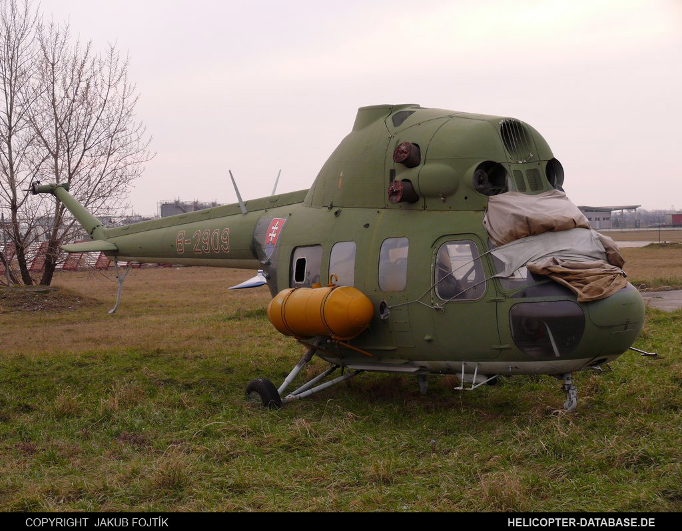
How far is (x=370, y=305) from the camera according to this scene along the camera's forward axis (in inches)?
329

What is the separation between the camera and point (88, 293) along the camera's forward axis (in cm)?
2884

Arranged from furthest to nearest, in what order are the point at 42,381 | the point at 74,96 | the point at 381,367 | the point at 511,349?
the point at 74,96
the point at 42,381
the point at 381,367
the point at 511,349

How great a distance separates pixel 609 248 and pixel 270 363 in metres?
6.50

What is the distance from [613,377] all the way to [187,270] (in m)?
38.9

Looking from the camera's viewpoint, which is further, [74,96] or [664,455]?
[74,96]

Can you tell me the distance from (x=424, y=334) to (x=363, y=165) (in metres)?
2.58

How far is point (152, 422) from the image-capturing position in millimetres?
8633

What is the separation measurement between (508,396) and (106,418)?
17.9 ft

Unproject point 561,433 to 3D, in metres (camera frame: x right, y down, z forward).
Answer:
(2.31, 1.75, 6.95)

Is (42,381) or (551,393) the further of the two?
(42,381)

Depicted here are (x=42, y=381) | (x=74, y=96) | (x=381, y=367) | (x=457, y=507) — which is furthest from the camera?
(x=74, y=96)

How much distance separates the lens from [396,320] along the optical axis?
8.30 metres

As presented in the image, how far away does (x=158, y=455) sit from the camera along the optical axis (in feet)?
24.3

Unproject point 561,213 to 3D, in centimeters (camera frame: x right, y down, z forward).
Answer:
(254, -59, 766)

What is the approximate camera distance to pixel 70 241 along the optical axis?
80.7 ft

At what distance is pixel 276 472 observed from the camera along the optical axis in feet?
21.9

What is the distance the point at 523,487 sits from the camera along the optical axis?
5.80m

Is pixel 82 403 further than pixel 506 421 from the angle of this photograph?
Yes

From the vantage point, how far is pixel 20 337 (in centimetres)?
1591

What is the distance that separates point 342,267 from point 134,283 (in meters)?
26.3

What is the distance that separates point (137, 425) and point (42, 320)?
1236cm

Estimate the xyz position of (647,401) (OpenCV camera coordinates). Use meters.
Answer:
(3.74, 1.66, 8.12)
